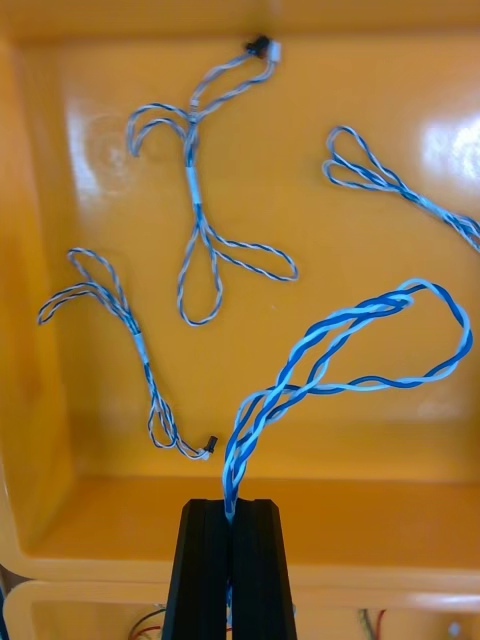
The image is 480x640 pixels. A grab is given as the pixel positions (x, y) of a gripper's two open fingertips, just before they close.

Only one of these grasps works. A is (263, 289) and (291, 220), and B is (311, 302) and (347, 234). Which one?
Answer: A

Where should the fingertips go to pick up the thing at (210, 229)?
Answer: [[256, 285], [280, 212]]

